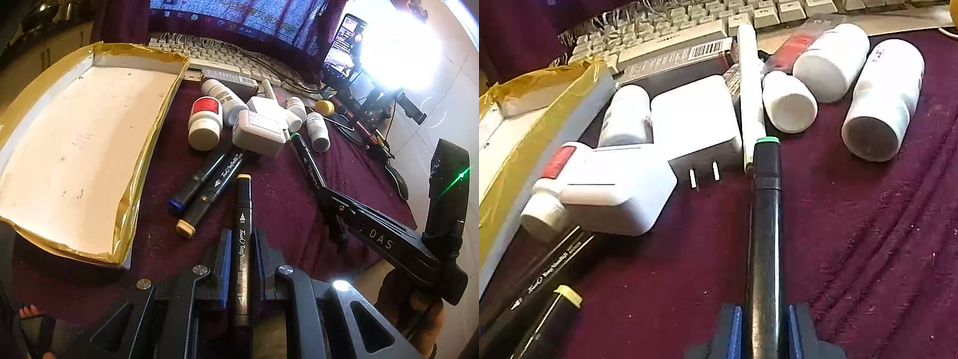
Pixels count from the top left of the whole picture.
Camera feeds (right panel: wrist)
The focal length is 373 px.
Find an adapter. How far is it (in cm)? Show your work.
Pixel: (695, 124)
Endpoints: (652, 140), (735, 116)
Size in the image = sqrt((735 - 652)^2 + (140 - 116)^2) = 86 px
Real size ≈ 4.6 cm
Depth = focal length * real size / size in the image = 373 * 4.6 / 86 = 20.0 cm
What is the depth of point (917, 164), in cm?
16.5
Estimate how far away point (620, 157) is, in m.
0.16
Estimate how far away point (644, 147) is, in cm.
16.5
